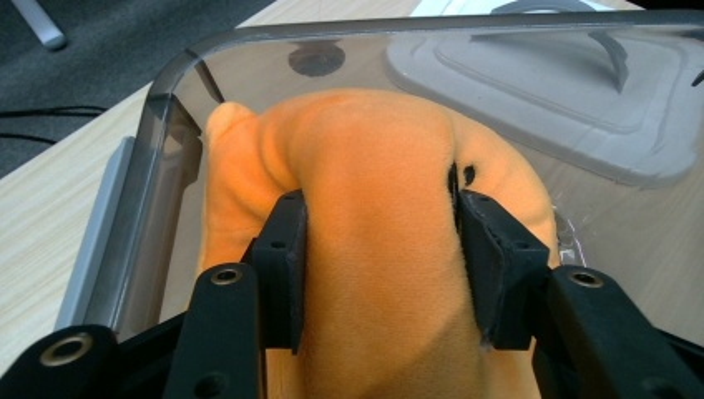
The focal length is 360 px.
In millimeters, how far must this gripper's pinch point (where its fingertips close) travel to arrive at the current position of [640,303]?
203

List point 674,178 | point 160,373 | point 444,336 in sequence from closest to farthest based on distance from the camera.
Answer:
1. point 160,373
2. point 444,336
3. point 674,178

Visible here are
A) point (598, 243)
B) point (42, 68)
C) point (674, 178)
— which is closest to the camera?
point (598, 243)

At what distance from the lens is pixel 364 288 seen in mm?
87

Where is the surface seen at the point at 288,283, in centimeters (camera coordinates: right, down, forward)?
(-1.3, 1.7, 7.5)

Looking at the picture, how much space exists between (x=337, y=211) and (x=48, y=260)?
24.6cm

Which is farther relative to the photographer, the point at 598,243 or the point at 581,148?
the point at 581,148

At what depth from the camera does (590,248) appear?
0.234 metres

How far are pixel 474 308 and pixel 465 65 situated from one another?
0.271 meters

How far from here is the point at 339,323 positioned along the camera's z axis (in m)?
0.086

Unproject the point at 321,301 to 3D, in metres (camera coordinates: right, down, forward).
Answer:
(-0.008, 0.025, 0.088)

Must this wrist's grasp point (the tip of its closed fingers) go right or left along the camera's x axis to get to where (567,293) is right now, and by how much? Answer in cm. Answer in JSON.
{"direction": "right", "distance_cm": 2.9}

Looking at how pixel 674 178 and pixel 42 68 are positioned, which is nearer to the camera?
pixel 674 178

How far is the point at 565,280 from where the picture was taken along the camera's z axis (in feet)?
0.224

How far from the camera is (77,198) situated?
257 mm

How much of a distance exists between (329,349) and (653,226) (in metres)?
0.259

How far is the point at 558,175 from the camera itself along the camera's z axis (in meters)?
0.259

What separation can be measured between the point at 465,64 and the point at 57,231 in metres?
0.336

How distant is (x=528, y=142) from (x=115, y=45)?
56.92 inches

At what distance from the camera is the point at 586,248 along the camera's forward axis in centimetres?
23.4

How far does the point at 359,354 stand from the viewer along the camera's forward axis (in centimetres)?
8.4

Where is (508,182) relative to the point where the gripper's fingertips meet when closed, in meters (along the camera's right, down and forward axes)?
(0.046, -0.014, 0.014)

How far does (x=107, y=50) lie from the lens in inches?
48.40

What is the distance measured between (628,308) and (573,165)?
23.5 centimetres

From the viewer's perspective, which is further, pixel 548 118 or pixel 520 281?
pixel 548 118

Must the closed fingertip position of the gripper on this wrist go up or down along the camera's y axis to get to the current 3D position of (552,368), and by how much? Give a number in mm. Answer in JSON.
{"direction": "down", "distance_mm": 25}

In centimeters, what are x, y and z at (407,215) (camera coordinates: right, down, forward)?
(1.4, 0.4, 9.1)
